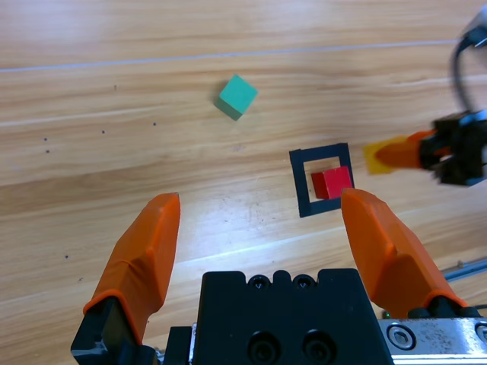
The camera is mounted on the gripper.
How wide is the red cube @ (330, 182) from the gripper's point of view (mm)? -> 52 mm
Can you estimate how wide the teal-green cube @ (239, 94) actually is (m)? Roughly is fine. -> 0.04 m
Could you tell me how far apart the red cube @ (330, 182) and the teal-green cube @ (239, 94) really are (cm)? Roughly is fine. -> 18 cm
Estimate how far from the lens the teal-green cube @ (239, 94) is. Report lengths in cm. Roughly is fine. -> 40 cm
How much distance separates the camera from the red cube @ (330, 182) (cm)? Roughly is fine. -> 43 cm
